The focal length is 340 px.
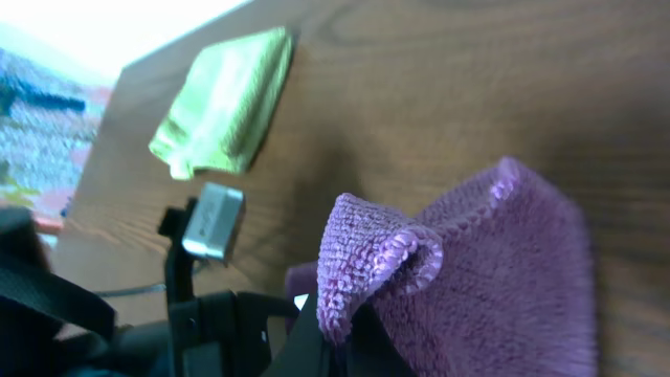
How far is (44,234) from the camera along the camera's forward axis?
33.82 inches

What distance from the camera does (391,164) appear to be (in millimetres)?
240

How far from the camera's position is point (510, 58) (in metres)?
0.209

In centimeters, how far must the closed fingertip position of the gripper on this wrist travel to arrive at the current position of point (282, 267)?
18.8

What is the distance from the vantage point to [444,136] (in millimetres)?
221

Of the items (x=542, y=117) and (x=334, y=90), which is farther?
(x=334, y=90)

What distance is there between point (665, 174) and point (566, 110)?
0.052m

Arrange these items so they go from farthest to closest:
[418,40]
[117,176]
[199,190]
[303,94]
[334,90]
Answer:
[117,176] > [199,190] > [303,94] > [334,90] > [418,40]

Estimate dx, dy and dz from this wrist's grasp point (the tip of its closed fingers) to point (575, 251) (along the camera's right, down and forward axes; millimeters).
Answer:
(110, -6, 57)

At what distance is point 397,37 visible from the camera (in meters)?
0.272

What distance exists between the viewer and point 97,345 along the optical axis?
0.536 feet

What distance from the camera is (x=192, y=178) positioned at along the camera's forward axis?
15.92 inches

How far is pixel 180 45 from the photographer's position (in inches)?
22.01

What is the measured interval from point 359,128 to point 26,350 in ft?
0.749

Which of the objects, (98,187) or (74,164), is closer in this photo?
(98,187)

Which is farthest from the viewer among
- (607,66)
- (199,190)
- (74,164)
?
(74,164)

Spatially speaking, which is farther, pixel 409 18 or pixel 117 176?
pixel 117 176

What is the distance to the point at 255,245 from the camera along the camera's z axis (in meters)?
0.302

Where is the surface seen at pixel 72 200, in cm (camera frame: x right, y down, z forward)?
(-51.6, 2.7, 66.9)

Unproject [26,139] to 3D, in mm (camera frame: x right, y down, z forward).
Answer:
(-755, -117, 832)

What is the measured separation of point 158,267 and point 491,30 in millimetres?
404

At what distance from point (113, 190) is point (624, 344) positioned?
2.082 ft

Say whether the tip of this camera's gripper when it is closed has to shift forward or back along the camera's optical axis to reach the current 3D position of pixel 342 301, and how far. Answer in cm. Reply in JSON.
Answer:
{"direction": "back", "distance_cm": 1.9}

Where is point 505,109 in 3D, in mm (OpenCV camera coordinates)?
(103, -46, 202)

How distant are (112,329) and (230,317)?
0.063 meters

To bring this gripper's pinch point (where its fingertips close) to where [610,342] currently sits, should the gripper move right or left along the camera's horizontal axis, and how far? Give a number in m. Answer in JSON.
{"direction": "right", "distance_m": 0.121}

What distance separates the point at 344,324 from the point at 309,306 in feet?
0.045
